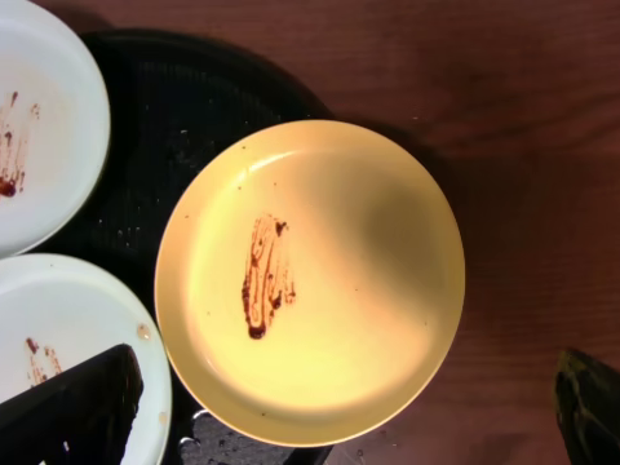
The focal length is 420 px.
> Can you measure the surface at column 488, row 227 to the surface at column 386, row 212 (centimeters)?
7.6 centimeters
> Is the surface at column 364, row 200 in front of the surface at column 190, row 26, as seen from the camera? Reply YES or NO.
YES
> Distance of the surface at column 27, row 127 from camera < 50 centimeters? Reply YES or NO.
YES
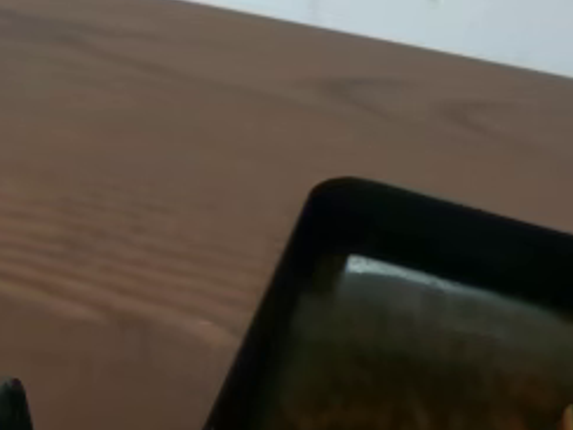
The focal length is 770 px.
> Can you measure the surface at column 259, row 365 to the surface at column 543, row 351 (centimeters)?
12.9 centimeters
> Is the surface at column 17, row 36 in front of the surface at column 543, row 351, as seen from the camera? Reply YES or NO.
NO
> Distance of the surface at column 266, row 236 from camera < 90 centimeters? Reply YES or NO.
YES
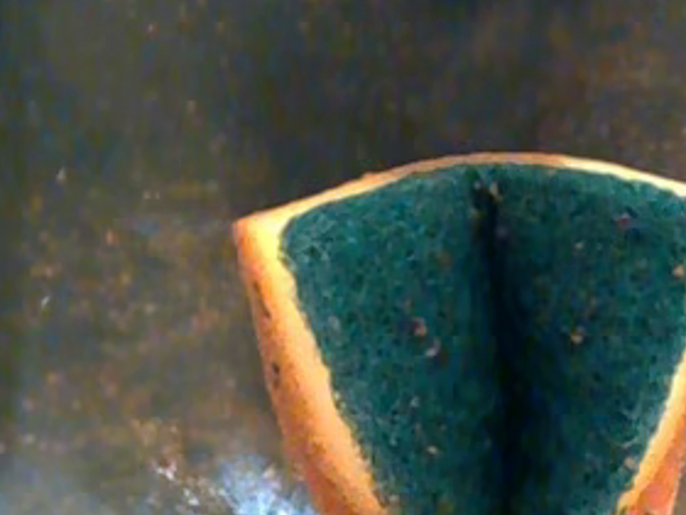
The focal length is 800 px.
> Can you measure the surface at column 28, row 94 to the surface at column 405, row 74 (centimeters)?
6.4 centimeters
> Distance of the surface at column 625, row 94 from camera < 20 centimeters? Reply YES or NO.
YES
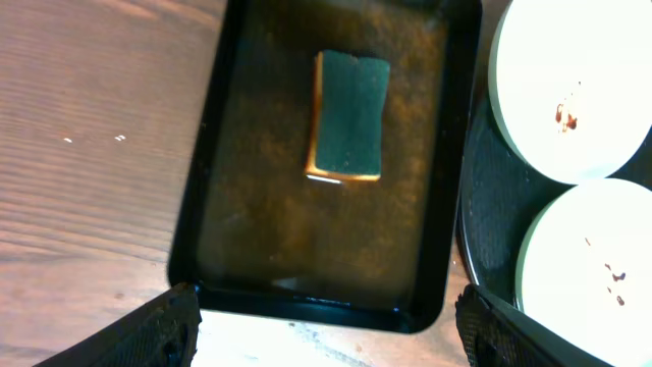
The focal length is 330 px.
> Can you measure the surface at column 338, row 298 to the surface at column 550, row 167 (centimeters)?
21.2 centimeters
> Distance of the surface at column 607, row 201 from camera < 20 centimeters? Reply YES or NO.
NO
